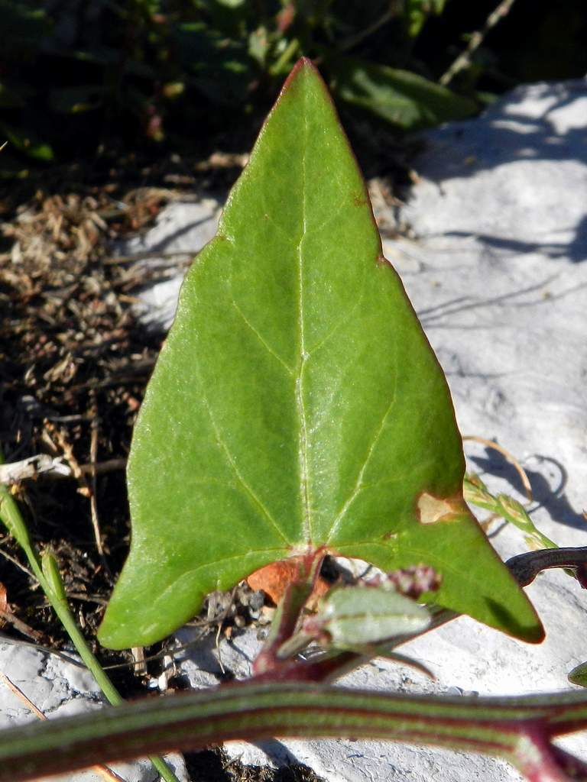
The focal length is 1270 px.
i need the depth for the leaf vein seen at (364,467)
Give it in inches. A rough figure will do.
Approx. 5 inches
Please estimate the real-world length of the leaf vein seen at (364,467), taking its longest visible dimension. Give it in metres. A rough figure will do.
Approx. 0.02 metres
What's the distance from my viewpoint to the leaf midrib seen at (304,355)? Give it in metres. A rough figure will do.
Approx. 0.13 metres
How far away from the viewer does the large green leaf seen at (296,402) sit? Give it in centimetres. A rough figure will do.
Approx. 13 centimetres
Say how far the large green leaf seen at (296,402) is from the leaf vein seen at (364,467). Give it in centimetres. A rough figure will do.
Approx. 1 centimetre
